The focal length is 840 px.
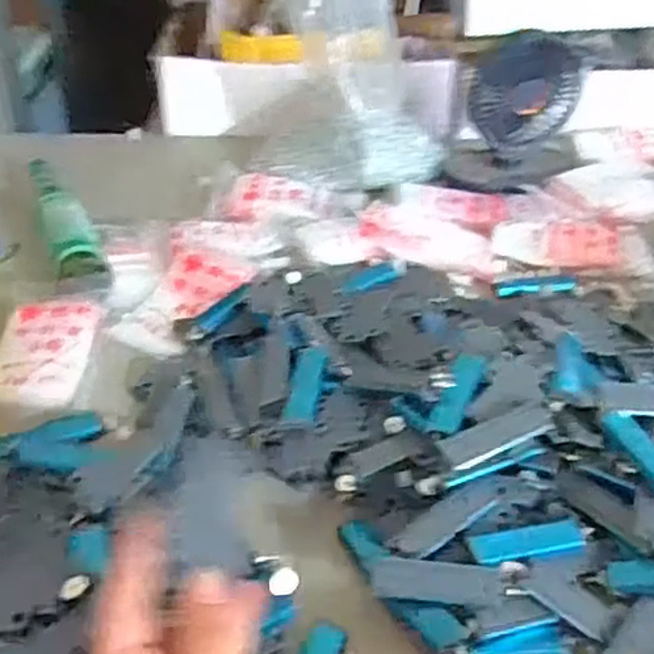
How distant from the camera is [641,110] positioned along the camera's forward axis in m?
1.041

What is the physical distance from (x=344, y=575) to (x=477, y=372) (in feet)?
0.534

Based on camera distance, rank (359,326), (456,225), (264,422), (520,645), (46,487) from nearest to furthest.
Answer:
1. (520,645)
2. (46,487)
3. (264,422)
4. (359,326)
5. (456,225)

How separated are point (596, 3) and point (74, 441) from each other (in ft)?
2.914

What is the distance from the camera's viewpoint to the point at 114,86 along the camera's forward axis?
142.9 centimetres

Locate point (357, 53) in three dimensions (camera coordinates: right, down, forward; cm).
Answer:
(3.0, -26.4, 82.1)

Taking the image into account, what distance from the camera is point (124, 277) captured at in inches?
29.68

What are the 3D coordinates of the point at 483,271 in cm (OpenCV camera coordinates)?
(14.7, -5.2, 78.6)

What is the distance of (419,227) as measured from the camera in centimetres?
80.9

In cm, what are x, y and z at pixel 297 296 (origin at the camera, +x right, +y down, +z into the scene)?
(-2.4, -2.6, 70.3)

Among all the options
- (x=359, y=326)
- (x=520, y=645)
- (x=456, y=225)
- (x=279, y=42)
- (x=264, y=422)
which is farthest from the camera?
(x=279, y=42)

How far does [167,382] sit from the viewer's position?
64.4 centimetres

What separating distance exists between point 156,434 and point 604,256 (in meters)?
0.442

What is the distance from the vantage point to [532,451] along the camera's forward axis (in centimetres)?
53.9

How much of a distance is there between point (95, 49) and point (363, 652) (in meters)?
1.188

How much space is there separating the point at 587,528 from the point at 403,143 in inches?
20.44

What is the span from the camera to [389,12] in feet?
2.850

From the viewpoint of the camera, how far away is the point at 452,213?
0.842 meters

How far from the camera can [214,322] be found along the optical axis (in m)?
0.693

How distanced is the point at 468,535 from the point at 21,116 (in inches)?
33.61

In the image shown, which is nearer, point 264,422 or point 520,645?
point 520,645

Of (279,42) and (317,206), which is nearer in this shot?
(317,206)

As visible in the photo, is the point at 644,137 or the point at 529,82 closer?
the point at 529,82
